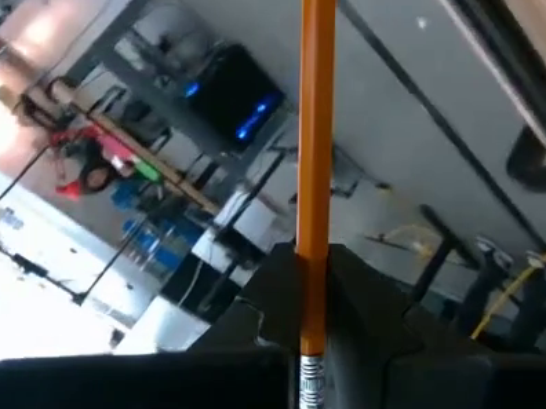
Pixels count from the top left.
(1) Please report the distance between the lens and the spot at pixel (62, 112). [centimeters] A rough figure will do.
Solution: 308
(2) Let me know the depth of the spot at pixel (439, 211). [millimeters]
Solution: 2856
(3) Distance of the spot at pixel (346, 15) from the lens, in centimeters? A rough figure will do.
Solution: 178
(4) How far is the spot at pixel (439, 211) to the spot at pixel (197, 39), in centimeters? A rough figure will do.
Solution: 188
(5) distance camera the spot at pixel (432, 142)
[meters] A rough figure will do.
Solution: 2.19
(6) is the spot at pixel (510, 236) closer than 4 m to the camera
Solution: yes
